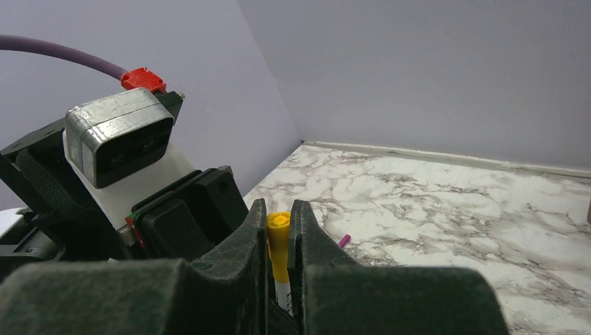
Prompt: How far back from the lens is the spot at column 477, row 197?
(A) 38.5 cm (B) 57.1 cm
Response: B

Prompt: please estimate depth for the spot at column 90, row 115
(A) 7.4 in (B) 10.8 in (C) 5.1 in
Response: C

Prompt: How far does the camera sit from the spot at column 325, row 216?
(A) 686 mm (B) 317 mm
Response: A

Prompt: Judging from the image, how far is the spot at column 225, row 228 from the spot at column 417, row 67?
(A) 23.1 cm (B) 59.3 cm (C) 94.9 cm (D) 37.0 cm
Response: B

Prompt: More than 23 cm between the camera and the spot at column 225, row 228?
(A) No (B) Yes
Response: A

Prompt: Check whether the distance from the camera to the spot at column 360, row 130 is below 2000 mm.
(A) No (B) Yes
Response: B

